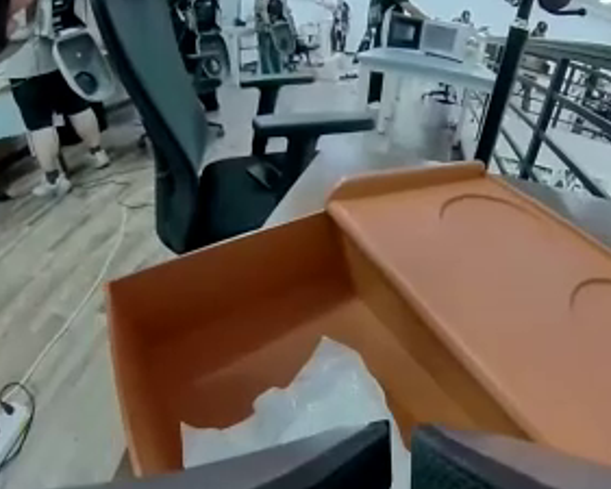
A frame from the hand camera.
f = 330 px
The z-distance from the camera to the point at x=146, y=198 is 1.94 m.
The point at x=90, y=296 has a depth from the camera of 1.32 m.
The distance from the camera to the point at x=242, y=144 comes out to 2.65 m.
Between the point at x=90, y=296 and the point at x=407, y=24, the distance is 2.72 m.
